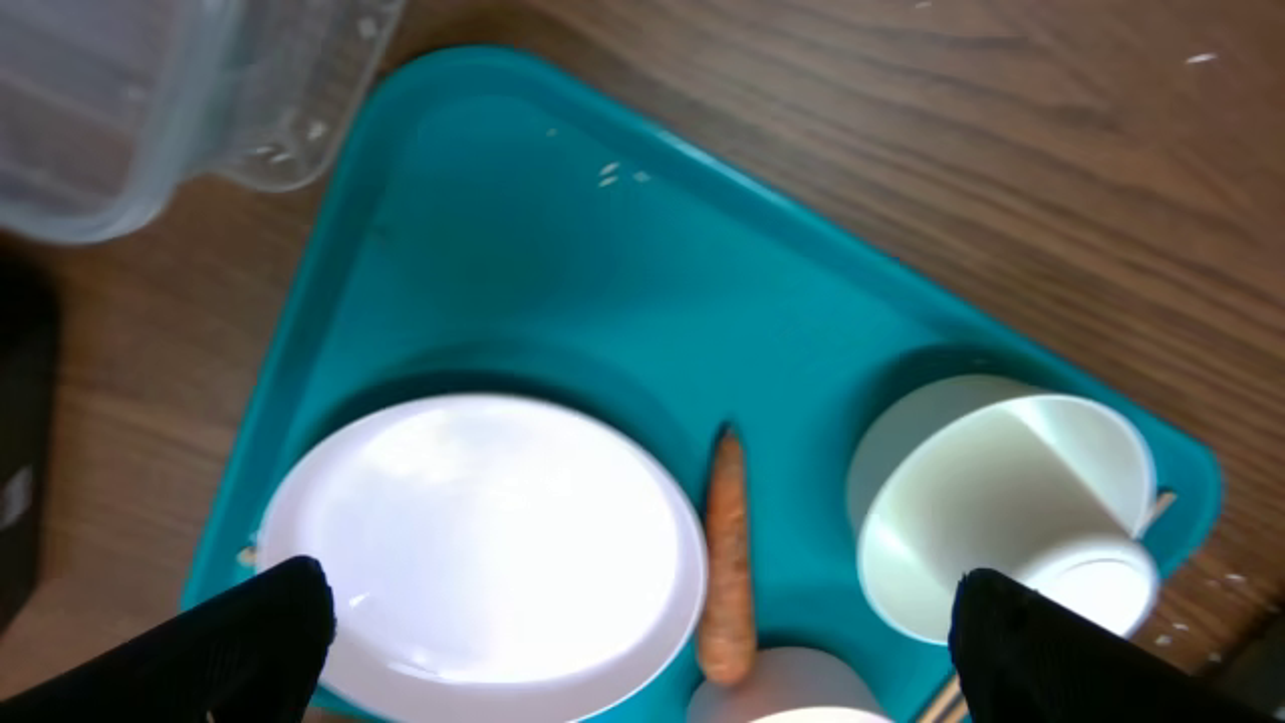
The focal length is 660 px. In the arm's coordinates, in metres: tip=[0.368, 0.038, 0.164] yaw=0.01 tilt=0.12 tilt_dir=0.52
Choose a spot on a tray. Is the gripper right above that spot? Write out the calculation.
Tray: pixel (551, 260)
Where the gripper would land: (598, 280)
Offset right in the picture: about -0.017 m
Offset up in the picture: about 0.008 m
Picture right, in the arm's axes = (cos(yaw), sin(yaw)) = (cos(0.01), sin(0.01)) = (1.000, 0.010)
Picture up, in the arm's axes = (-sin(yaw), cos(yaw)) = (-0.010, 1.000)
Move = offset right * picture right + offset up * picture up = -0.017 * (1.000, 0.010) + 0.008 * (-0.010, 1.000) = (-0.017, 0.008) m
Target = tip + move = (0.368, 0.038) + (-0.017, 0.008) = (0.351, 0.046) m
Distance to move = sqrt((-0.017)^2 + 0.008^2) = 0.019 m
Lined up (within 0.02 m)? 0.019 < 0.02, so yes
